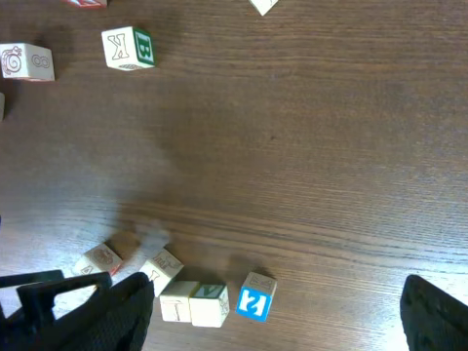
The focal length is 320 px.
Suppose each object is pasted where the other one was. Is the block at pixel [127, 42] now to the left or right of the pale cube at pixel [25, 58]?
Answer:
left
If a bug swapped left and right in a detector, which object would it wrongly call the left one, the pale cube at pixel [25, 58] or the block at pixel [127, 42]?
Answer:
the block
